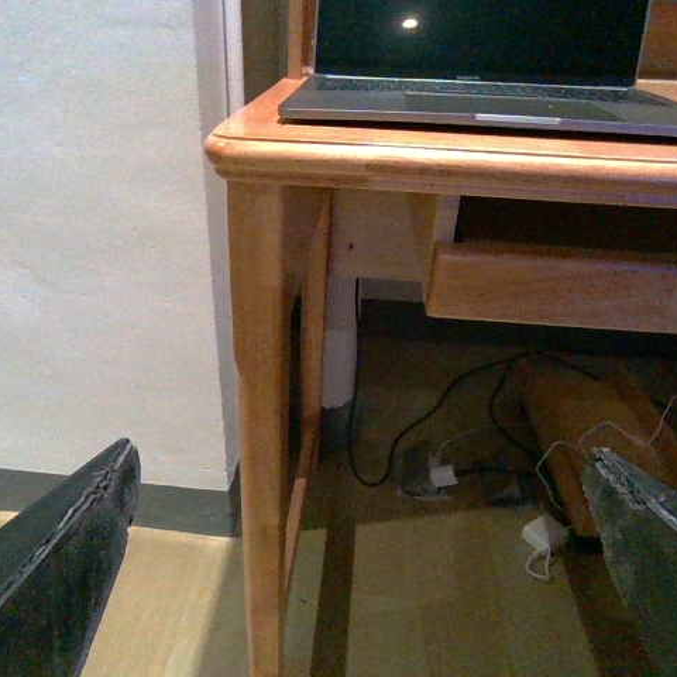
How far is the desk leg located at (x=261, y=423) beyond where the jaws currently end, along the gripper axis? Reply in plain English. It's 28.1 centimetres.
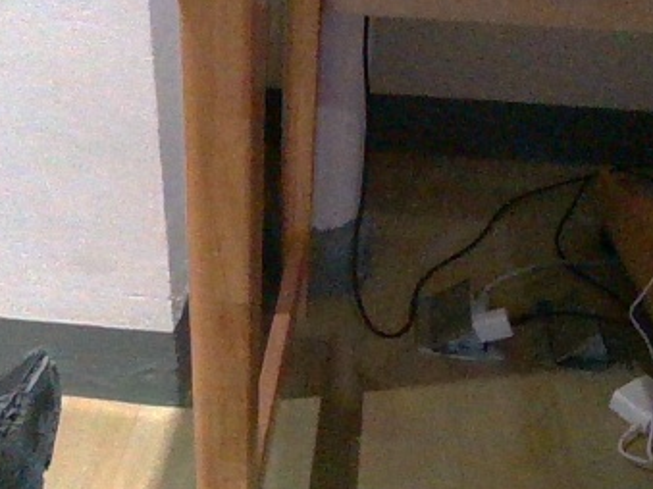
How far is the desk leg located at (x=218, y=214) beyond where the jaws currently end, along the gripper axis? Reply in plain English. It's 27.6 centimetres.
